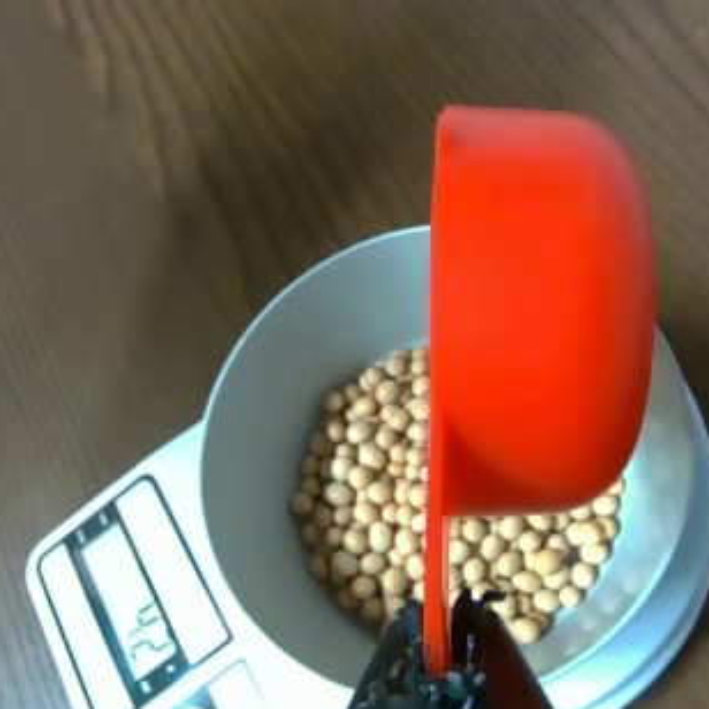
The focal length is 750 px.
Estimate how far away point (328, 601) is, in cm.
20.7
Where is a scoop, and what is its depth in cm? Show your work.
Location: (539, 217)
Endpoints: (433, 389), (644, 393)
Size in the image = sqrt((644 - 433)**2 + (393 - 389)**2) = 211 px
Physical size ~ 2.8 cm
Distance = focal length * physical size / size in the image = 750 * 2.8 / 211 = 10.0 cm
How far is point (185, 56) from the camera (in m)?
0.362
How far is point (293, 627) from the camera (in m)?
0.181
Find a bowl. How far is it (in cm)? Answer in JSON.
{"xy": [346, 314], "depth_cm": 21.1}
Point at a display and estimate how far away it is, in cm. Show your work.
Location: (136, 620)
Endpoints: (102, 533), (155, 665)
Size in the image = sqrt((155 - 102)**2 + (665 - 533)**2) = 142 px
Physical size ~ 5.0 cm
Distance = focal length * physical size / size in the image = 750 * 5.0 / 142 = 26.4 cm
